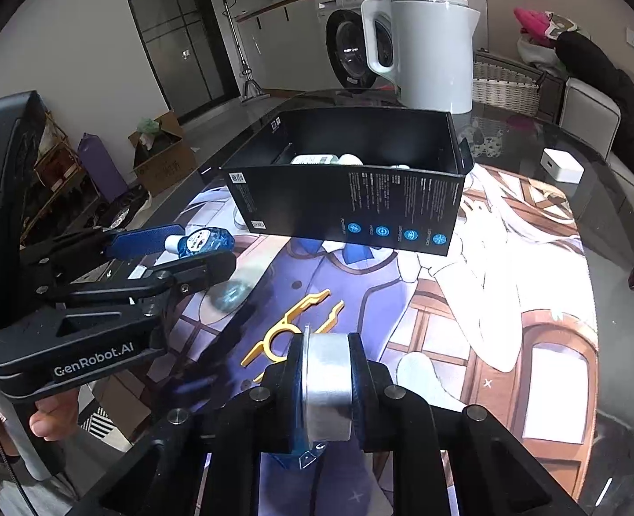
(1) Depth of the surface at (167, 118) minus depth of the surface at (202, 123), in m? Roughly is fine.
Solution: -0.81
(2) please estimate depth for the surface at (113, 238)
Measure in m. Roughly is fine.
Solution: 0.14
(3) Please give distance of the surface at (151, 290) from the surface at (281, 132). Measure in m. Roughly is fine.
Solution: 0.23
